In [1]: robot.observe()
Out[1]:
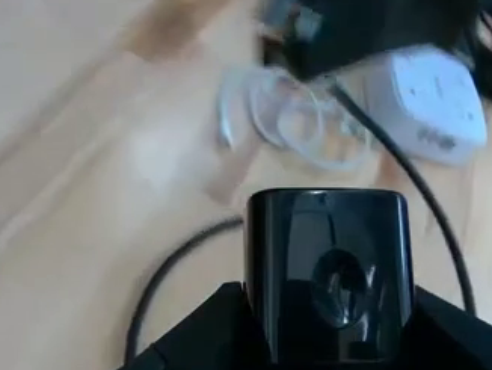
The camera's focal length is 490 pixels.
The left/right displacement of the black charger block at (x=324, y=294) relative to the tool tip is 0.3 centimeters left.
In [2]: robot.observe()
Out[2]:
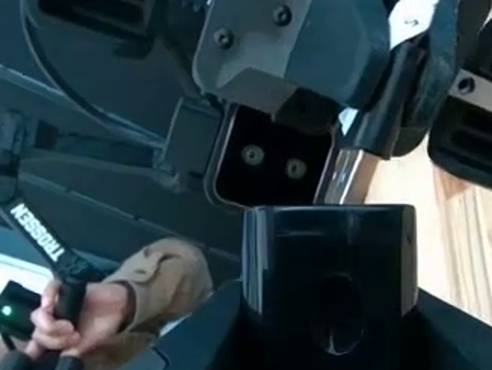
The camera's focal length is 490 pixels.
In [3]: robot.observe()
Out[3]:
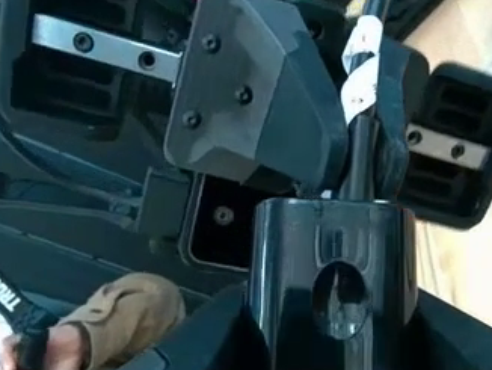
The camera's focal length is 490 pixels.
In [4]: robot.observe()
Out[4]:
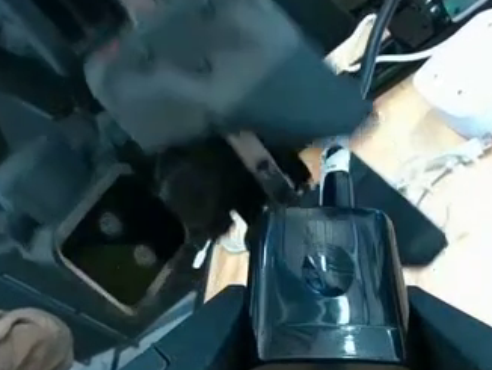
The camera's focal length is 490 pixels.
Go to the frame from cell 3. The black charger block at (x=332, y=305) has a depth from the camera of 8.8 centimeters.
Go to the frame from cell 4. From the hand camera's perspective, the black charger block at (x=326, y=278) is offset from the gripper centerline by 1.5 centimeters up.
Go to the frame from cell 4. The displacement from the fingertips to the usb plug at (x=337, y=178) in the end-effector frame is 0.2 centimeters right, 2.4 centimeters up and 1.8 centimeters forward.
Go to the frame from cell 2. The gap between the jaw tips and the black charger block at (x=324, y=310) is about 2.2 centimeters.
